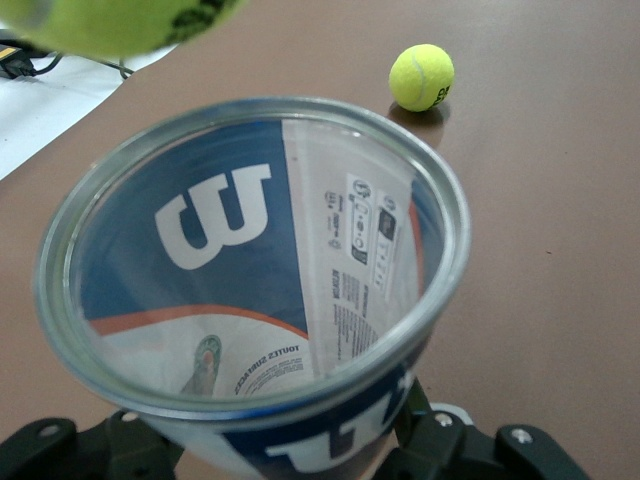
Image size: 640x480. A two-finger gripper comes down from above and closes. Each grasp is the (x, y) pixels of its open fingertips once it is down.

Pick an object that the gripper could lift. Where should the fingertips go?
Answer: [[381, 82], [461, 82]]

